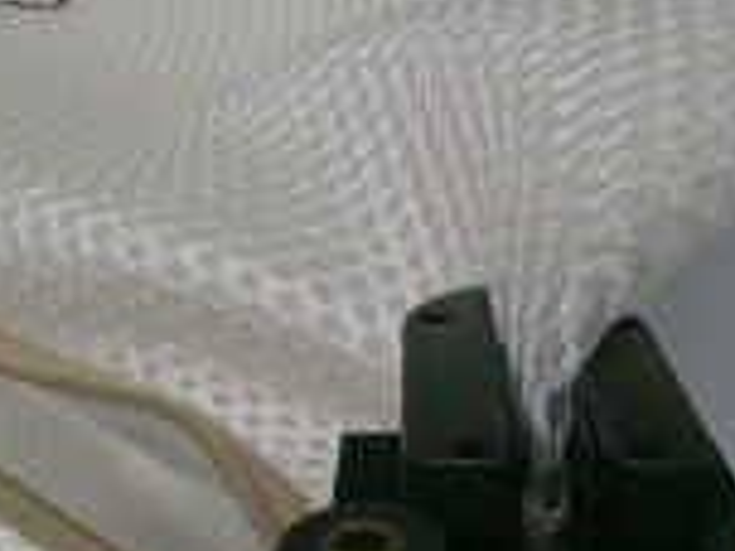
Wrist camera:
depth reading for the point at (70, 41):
7.8 inches.
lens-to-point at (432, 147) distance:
5.0 inches.
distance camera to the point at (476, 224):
4.5 inches.
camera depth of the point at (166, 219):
5.2 inches.
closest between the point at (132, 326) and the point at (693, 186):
The point at (693, 186).
